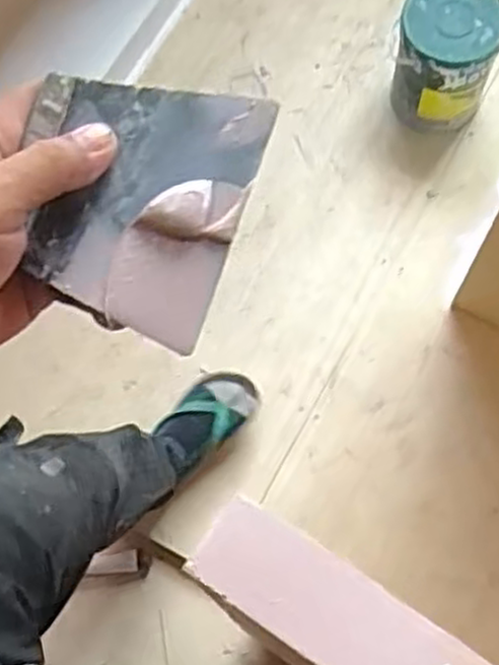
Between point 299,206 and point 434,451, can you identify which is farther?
point 299,206

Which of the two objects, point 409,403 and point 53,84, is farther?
point 409,403

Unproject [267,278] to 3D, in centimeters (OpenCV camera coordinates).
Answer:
(3.3, -9.9, 146.2)

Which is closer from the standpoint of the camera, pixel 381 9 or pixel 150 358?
pixel 150 358

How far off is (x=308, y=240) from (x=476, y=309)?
1.206 ft

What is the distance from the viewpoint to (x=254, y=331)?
1.412m

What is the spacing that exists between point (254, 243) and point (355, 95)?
12.61 inches

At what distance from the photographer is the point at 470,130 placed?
1.381 metres

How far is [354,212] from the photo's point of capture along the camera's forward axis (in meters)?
1.426

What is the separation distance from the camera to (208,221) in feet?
1.080

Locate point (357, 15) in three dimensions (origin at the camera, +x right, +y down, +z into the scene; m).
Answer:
(0.191, -0.556, 1.405)

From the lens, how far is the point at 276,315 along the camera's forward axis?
55.69 inches

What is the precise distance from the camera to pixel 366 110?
1410mm

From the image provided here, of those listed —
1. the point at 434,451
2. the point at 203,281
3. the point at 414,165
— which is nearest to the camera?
the point at 203,281

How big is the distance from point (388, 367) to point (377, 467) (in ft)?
0.573

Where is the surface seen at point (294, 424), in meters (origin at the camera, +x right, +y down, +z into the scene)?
(0.074, 0.151, 1.268)

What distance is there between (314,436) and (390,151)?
527mm

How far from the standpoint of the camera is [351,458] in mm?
1266

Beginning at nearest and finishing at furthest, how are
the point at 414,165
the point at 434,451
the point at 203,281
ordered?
the point at 203,281
the point at 434,451
the point at 414,165

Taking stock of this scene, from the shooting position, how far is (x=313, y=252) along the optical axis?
1.442 m

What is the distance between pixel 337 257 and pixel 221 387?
0.353 m

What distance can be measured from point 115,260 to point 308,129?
1.184 meters

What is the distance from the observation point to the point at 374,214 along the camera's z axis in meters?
1.406
